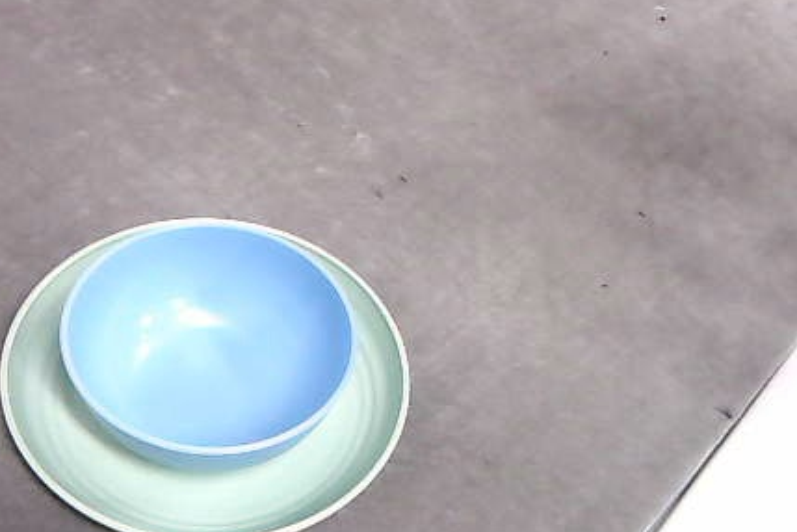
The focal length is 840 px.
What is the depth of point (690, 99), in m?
0.666
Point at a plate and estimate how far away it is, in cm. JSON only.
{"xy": [355, 443], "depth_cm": 42.5}
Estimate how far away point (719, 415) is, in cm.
48.4
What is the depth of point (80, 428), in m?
0.413
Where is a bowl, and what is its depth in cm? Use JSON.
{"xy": [205, 339], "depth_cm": 45.3}
